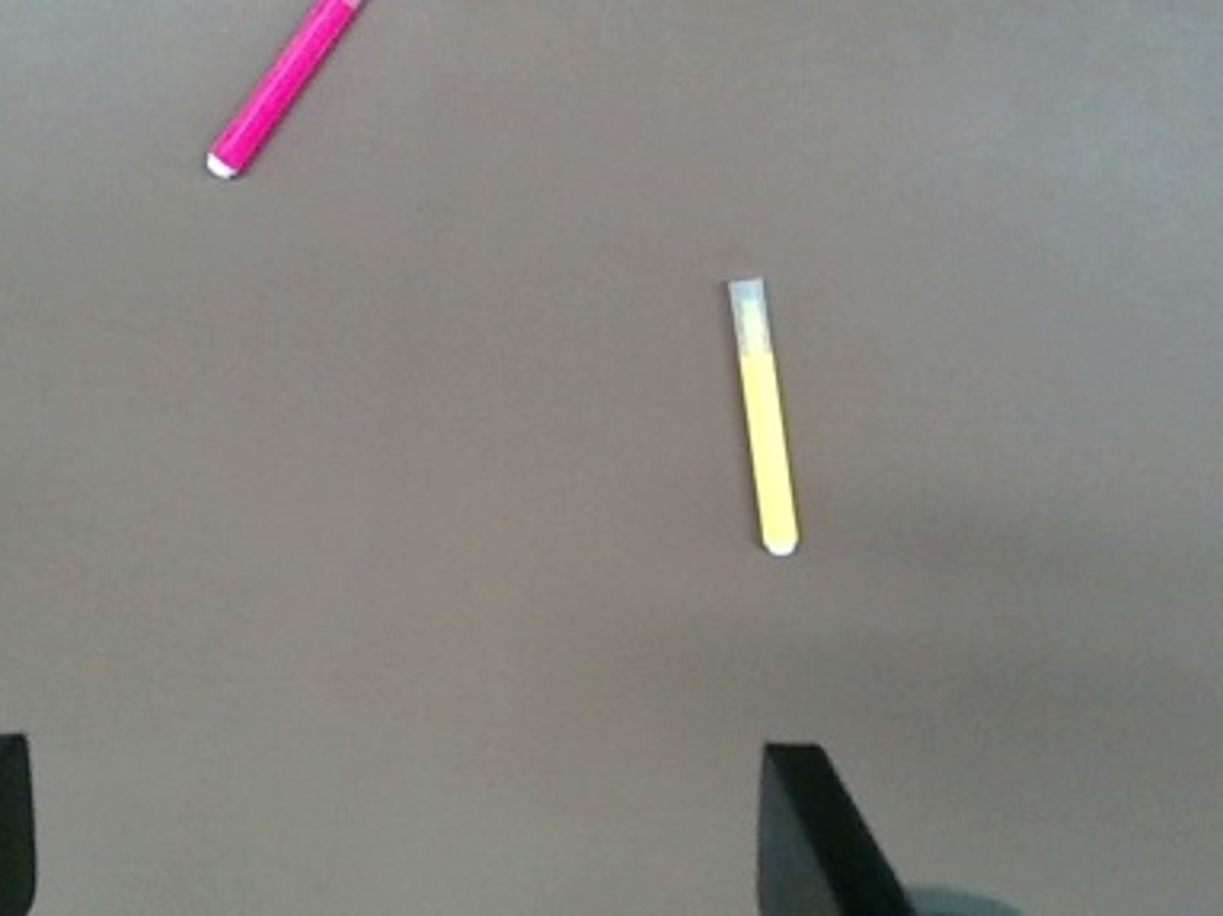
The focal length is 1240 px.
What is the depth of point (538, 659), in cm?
60.5
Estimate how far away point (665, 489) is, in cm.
59.1
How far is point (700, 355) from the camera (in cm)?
58.1
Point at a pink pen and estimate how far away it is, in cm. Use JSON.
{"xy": [244, 135], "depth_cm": 56.3}
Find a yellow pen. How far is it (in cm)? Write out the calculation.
Position in the image: (748, 295)
Endpoints: (746, 278), (782, 554)
Apparent size = √((782 - 746)² + (554 - 278)²) = 278 px
Real size ≈ 13.3 cm
Distance from the camera = focal length × real size / apparent size = 1240 × 13.3 / 278 = 59.3 cm
